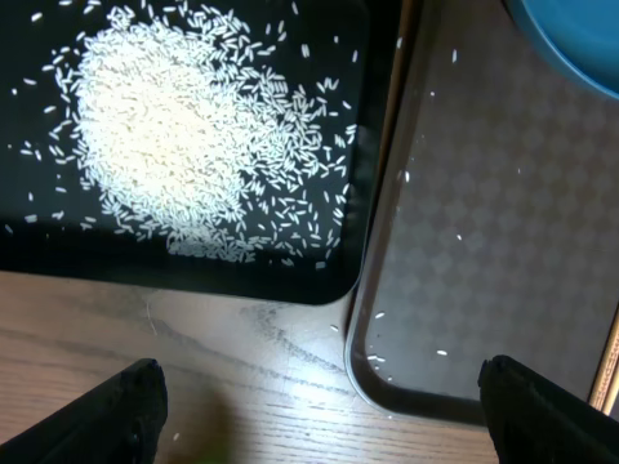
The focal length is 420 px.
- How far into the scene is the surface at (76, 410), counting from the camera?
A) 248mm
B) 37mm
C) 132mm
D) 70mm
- D
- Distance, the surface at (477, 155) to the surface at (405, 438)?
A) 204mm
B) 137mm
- A
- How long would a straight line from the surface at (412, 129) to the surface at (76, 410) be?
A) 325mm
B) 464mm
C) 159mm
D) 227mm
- D
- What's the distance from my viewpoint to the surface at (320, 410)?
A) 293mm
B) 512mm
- A
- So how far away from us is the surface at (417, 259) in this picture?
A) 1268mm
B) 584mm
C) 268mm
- C
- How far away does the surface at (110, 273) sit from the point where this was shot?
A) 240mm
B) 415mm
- A
